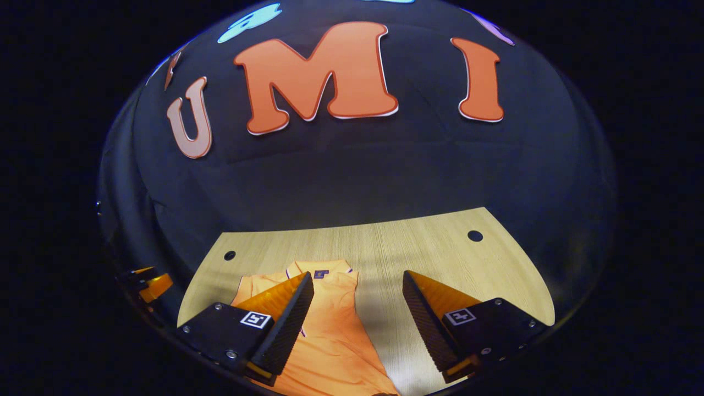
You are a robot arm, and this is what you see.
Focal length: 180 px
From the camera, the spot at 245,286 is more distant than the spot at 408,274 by 25 cm.
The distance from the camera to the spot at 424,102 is 32 cm.
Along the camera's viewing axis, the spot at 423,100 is 32 cm out.
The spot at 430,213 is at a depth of 58 cm.
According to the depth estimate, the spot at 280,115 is 35 cm from the camera.
